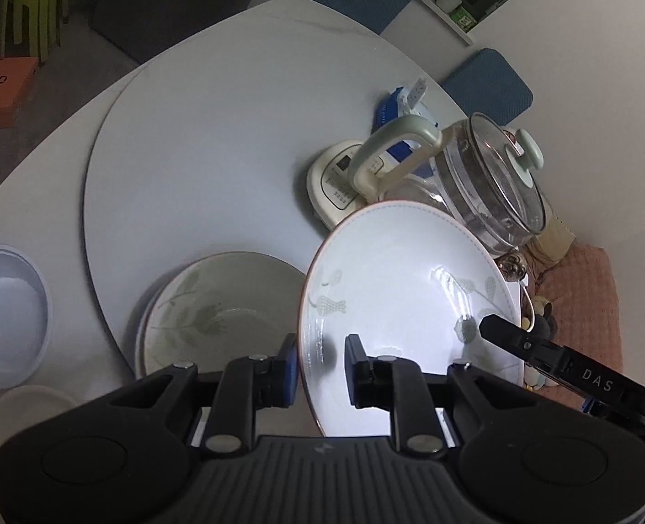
The photo places the surface at 551,144 at a depth of 1.4 m.
Looking at the surface at 562,230 and the surface at 356,15, the camera sits closer to the surface at 356,15.
As far as I can tell, the surface at 473,95 is 1.4 m from the camera.
The vector from the surface at 222,391 to the surface at 473,95 has a length of 1.7 m.
